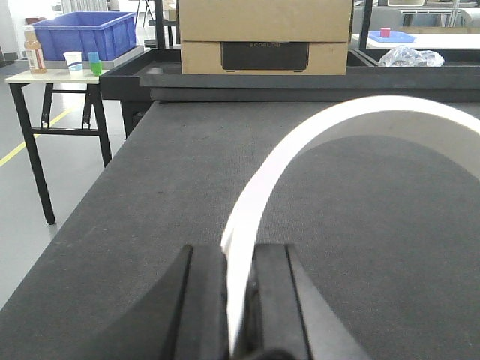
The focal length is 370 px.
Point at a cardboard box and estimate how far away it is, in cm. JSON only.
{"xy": [264, 38], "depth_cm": 101.2}
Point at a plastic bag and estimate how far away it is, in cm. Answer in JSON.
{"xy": [409, 56], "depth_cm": 172.8}
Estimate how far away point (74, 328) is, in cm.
38.3
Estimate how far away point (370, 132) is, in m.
0.161
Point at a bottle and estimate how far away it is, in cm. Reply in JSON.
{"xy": [34, 52], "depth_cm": 151.6}
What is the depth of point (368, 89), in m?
1.039
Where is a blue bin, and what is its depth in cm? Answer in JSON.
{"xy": [83, 34], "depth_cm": 157.9}
